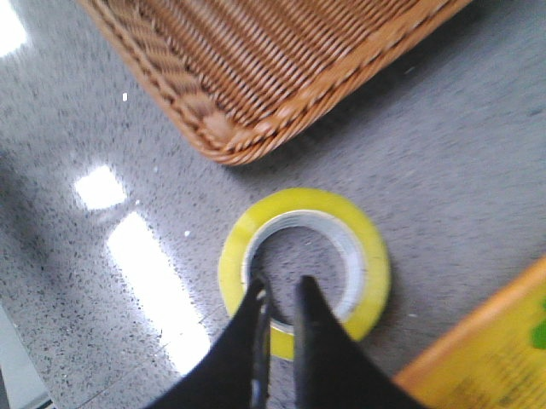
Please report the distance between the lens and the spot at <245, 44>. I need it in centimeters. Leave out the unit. 34
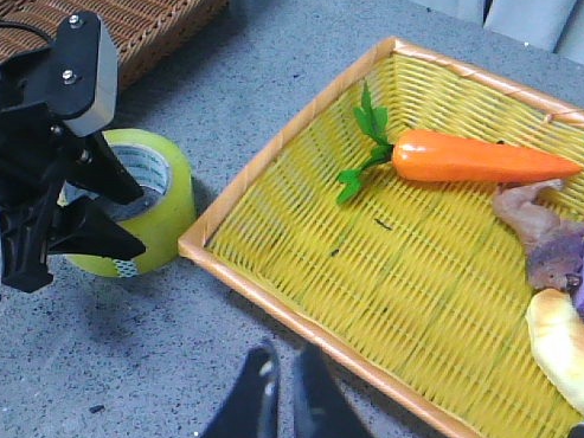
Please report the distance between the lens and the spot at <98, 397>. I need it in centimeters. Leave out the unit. 38
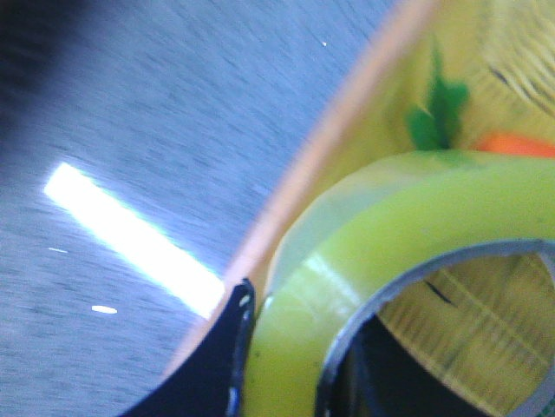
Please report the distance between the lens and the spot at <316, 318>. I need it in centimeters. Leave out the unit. 8
